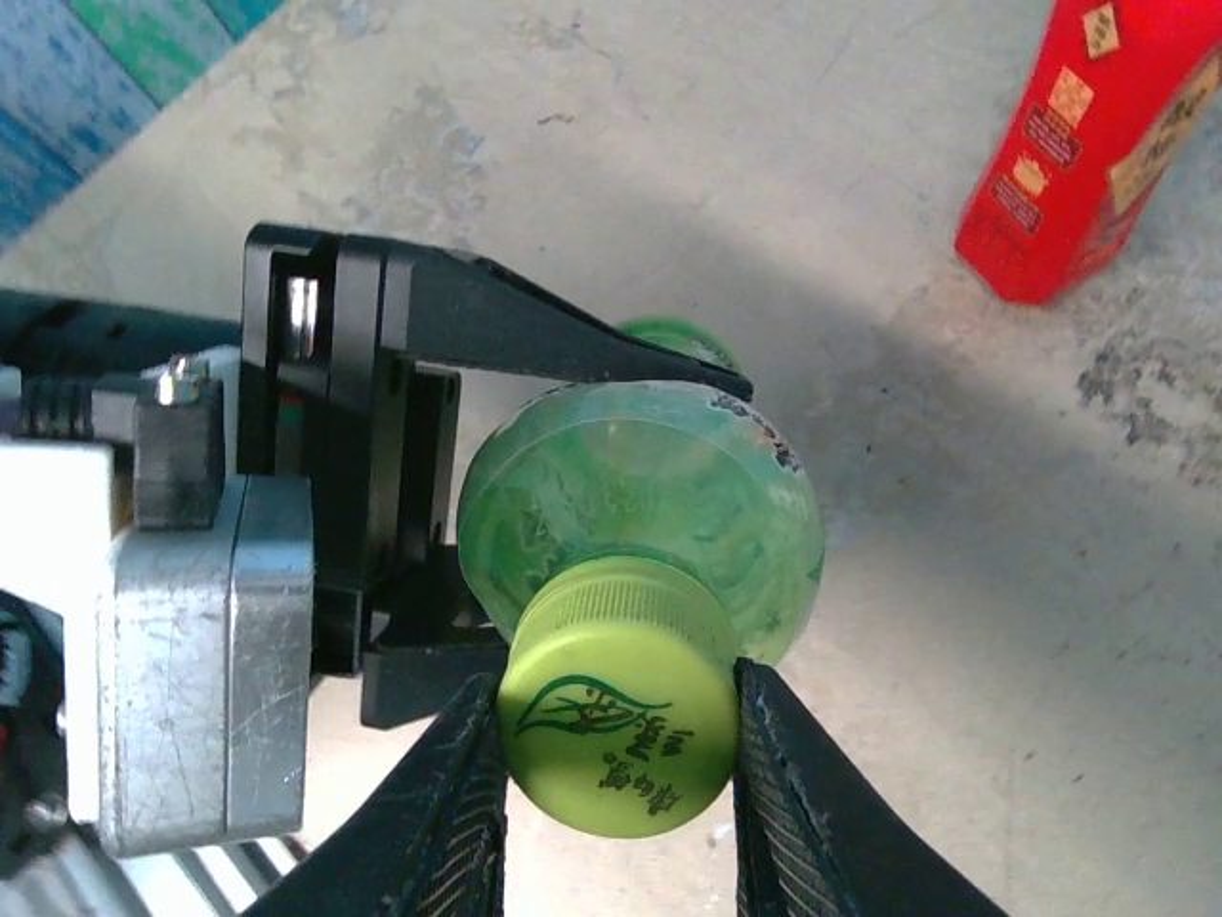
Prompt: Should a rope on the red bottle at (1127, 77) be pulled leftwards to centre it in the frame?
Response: yes

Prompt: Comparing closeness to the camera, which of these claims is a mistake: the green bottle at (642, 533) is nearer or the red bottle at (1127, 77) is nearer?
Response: the red bottle is nearer

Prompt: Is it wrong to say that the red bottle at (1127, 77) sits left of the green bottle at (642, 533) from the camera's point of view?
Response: yes

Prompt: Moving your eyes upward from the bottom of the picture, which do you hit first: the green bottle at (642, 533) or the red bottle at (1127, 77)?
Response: the green bottle

